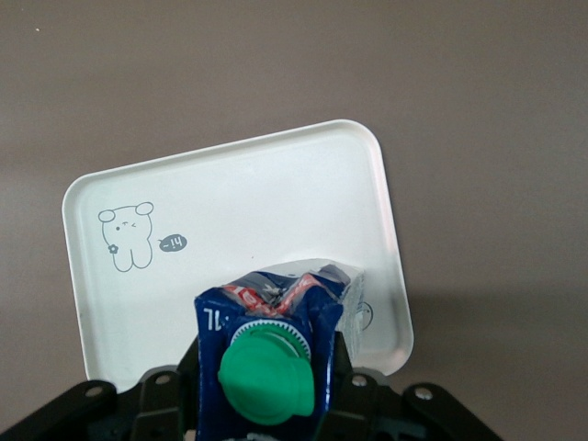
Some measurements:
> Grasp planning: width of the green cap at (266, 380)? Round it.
0.03m.
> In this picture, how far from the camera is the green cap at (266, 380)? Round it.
0.11m.
